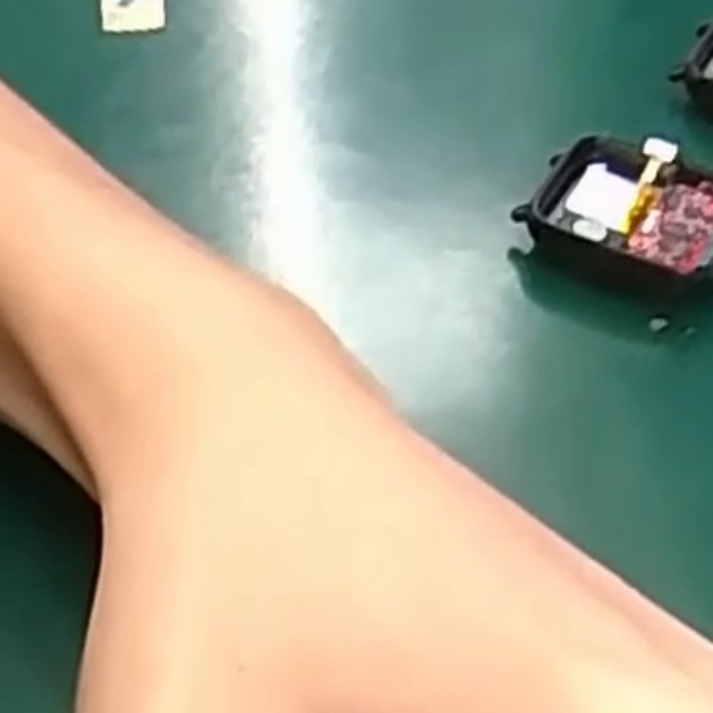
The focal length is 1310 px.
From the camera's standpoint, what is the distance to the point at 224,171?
31.0 cm

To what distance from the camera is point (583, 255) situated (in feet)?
0.920

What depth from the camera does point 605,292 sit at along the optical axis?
28.0cm

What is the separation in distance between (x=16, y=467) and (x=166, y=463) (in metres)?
0.059

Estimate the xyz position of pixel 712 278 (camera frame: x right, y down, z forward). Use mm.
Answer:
(74, -16, 272)

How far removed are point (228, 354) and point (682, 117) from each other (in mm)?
181

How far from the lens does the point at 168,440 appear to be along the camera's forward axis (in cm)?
18.3

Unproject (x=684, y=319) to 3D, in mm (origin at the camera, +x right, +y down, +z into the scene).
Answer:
(70, -8, 276)

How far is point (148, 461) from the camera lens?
0.596ft

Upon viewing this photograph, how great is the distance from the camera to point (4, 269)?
202 mm

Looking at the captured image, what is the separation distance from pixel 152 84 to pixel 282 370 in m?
0.158

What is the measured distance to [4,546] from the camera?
223mm

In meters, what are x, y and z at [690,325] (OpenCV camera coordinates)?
(0.071, -0.007, 0.278)

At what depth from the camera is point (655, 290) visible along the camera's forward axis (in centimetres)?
27.3

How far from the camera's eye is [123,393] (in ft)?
0.613
